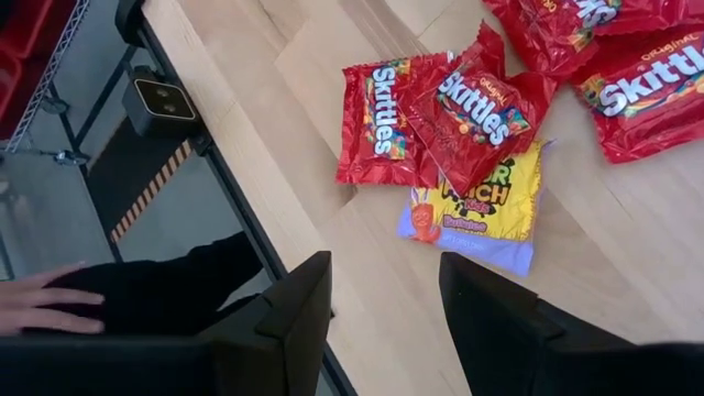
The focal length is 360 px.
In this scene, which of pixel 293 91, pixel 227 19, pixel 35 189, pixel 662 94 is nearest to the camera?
pixel 662 94

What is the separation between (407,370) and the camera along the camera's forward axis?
9.39 inches

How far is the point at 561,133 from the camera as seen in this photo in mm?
192

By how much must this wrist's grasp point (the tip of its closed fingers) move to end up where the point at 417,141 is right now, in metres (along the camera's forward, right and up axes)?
(0.110, 0.029, 0.055)

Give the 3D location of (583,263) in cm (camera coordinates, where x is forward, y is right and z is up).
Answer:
(18.8, 12.2, -3.3)

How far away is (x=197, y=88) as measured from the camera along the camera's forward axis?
33.6 cm

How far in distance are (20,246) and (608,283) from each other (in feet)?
11.400

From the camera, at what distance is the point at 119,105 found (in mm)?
1874

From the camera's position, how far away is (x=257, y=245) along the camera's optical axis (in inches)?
11.94

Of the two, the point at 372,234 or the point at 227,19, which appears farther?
the point at 227,19

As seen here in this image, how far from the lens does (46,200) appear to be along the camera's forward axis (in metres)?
2.312

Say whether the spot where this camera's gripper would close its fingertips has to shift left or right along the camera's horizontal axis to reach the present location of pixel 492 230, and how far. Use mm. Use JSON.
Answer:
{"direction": "right", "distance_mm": 69}

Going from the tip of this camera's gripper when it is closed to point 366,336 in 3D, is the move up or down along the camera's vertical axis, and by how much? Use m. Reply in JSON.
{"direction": "down", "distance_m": 0.077}

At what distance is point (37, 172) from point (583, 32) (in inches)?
122.87

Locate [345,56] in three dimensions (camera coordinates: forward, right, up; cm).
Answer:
(25.6, -0.5, 10.4)

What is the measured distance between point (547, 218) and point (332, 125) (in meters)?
0.154

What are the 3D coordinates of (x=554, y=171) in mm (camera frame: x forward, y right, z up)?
(194, 110, 16)

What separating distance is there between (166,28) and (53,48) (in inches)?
63.80

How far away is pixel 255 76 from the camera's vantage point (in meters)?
0.299

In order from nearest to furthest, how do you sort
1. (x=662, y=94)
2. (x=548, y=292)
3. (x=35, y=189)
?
1. (x=662, y=94)
2. (x=548, y=292)
3. (x=35, y=189)

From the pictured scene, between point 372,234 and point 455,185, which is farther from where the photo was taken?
point 372,234

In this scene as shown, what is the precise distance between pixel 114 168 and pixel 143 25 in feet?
6.072

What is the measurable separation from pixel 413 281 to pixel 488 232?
0.060 meters

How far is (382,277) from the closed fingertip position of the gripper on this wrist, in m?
0.142

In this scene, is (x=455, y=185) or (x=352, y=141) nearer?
(x=455, y=185)

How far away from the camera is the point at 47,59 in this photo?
1.499 meters

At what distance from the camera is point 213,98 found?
0.325 meters
